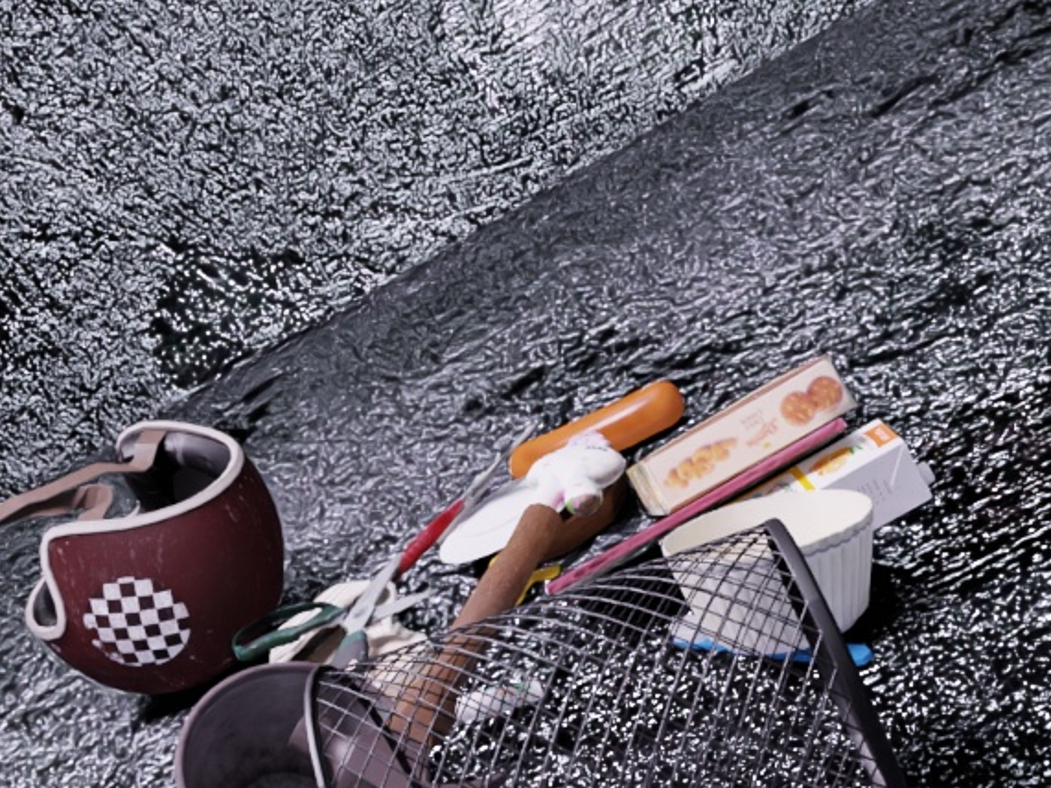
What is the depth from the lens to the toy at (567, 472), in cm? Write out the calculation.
Edge pixels: (531, 504), (604, 437)
Real span across the view: about 7.4 cm
Span in pixels = sqrt((604 - 531)^2 + (504 - 437)^2) = 99 px
Focal length: about 1690 px
Depth = focal length * real span / span in pixels = 1690 * 7.4 / 99 = 126.3 cm
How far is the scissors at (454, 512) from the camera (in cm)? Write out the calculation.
Edge pixels: (388, 579), (505, 462)
Real span across the view: about 13.5 cm
Span in pixels = sqrt((505 - 388)^2 + (579 - 462)^2) = 165 px
Depth = focal length * real span / span in pixels = 1690 * 13.5 / 165 = 138.3 cm
